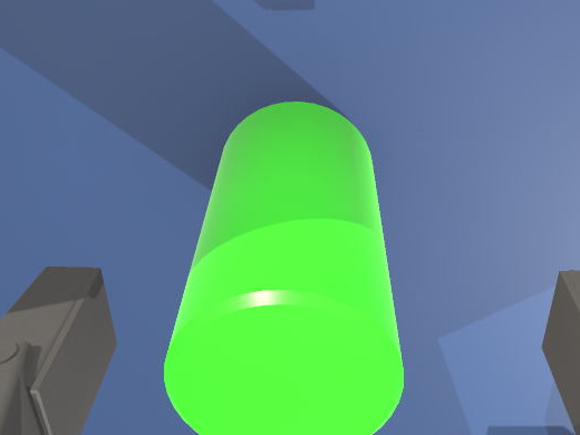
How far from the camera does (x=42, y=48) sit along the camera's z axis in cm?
14.7

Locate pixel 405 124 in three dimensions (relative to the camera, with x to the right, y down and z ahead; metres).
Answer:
(0.027, -0.022, 0.153)

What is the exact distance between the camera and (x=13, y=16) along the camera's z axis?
143 millimetres

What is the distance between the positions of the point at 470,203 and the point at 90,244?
10.0 cm

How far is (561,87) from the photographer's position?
146 millimetres

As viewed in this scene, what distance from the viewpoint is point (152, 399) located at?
8.13 inches

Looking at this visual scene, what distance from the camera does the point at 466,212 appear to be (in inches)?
6.51

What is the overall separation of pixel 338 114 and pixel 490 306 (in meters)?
0.07

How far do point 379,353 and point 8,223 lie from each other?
0.12 metres

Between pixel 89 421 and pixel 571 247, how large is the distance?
15.6cm

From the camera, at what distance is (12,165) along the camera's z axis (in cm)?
16.3

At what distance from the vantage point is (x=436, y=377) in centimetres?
19.7

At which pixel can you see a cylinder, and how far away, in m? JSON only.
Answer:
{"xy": [288, 295], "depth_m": 0.092}

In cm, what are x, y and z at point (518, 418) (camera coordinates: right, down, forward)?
(7.3, 6.4, 20.6)

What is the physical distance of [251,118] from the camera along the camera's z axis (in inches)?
5.86
